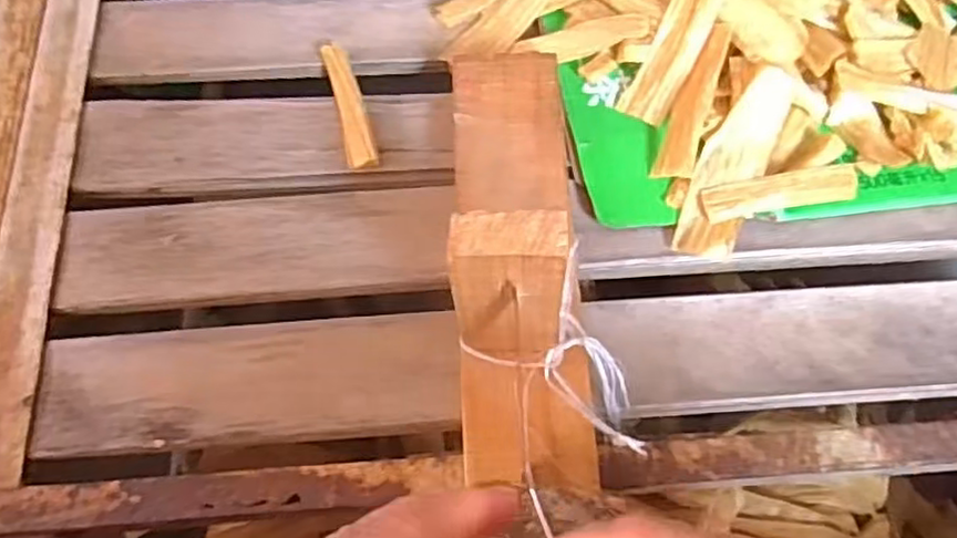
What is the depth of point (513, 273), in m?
0.304
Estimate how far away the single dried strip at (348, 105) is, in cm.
42.7
